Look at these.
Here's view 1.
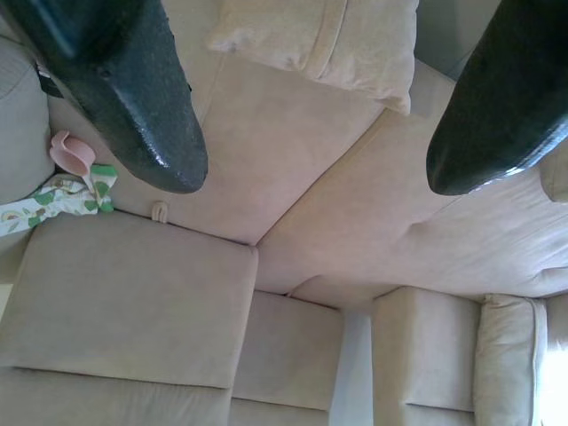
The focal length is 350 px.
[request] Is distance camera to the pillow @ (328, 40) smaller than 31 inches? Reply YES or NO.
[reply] YES
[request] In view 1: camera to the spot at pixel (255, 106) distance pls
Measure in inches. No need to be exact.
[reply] Around 24 inches.
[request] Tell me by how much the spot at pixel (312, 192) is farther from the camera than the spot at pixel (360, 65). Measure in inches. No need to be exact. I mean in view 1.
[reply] The spot at pixel (312, 192) is farther by 17 inches.
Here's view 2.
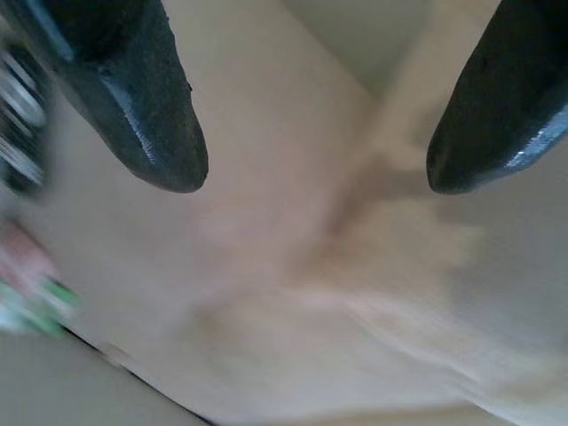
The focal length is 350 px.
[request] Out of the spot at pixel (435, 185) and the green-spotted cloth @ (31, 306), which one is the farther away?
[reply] The green-spotted cloth @ (31, 306) lies farther out.
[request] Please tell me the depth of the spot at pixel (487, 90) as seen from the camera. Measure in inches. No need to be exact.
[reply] I'd say 3 inches.
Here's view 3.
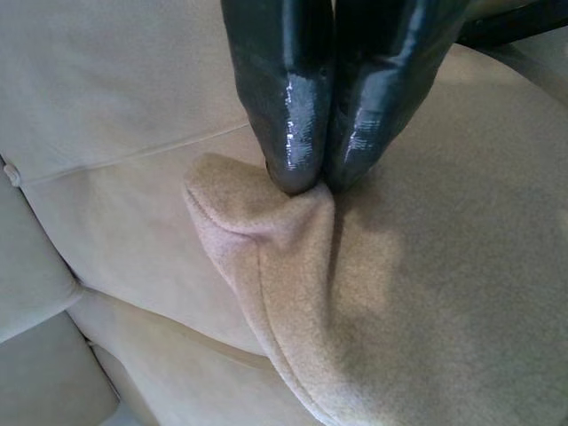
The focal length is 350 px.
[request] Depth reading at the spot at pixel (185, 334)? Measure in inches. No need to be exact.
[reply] The camera is 20 inches from the spot at pixel (185, 334).
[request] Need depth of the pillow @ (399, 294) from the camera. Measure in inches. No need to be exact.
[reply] 4 inches.
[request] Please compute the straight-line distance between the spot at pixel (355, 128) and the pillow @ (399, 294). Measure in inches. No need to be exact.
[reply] Around 2 inches, point to point.
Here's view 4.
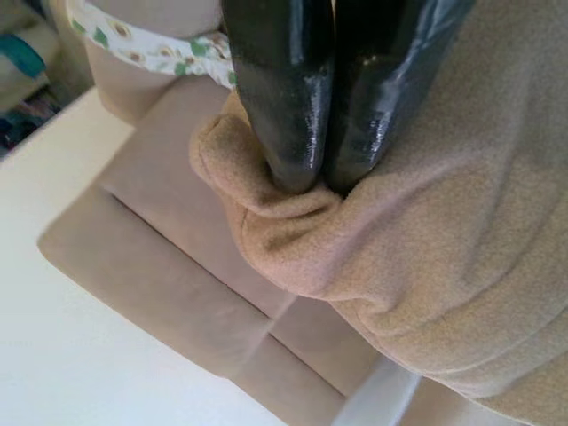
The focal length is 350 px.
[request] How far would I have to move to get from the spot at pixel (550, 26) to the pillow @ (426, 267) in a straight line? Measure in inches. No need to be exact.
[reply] I'd say 3 inches.
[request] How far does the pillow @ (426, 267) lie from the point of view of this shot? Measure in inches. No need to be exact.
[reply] The camera is 4 inches from the pillow @ (426, 267).
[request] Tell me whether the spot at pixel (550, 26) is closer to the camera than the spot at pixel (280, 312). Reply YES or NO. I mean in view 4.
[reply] YES
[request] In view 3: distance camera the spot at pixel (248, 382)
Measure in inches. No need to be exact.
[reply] Maybe 17 inches.
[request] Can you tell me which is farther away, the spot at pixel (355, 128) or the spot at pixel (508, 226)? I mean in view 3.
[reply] The spot at pixel (508, 226).
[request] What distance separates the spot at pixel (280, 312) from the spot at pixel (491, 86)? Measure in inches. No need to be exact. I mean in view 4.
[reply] Around 33 inches.
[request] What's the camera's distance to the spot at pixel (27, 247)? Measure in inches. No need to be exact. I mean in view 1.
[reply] The depth is 31 inches.
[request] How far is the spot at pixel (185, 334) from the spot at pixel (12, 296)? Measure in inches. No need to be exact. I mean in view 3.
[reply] My estimate is 16 inches.
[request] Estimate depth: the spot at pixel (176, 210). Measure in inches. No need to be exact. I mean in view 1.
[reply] 35 inches from the camera.
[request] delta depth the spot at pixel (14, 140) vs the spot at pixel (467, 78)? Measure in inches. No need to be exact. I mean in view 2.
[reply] The spot at pixel (14, 140) is farther by 9 inches.
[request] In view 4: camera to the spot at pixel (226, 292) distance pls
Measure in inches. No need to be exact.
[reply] Looks like 34 inches.
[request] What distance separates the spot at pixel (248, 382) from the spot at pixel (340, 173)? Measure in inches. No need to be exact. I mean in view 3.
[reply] Best guess: 16 inches.
